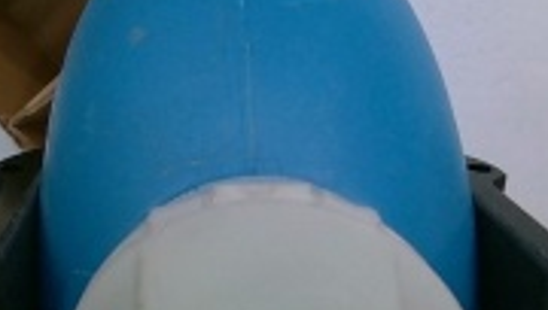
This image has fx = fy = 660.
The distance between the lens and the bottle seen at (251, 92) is 8.1 cm.
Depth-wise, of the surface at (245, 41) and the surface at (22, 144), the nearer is the surface at (245, 41).
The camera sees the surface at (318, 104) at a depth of 8.2 cm.
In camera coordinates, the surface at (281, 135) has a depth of 7.9 cm.
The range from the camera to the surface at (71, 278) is 8.1 cm.
